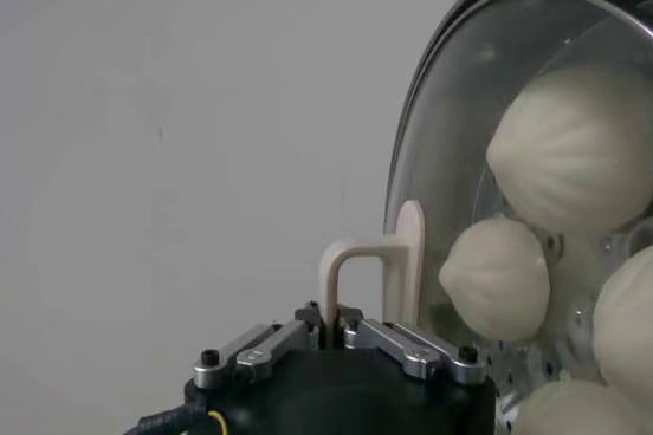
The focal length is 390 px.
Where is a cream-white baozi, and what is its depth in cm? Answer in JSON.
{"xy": [493, 272], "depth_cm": 22.8}
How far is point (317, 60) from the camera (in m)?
0.475
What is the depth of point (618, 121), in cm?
15.2
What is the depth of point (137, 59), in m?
0.470
